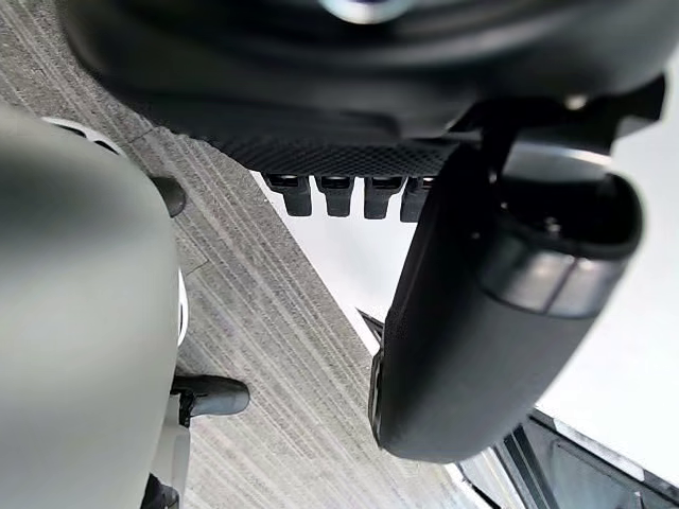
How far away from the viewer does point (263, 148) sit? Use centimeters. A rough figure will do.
The distance from the camera to point (263, 148) is 7 cm.
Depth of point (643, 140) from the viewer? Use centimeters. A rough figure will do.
Relative to the camera, point (643, 140) sits at a depth of 9 cm.
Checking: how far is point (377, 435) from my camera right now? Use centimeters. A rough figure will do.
In this image, the depth of point (377, 435) is roughly 7 cm.
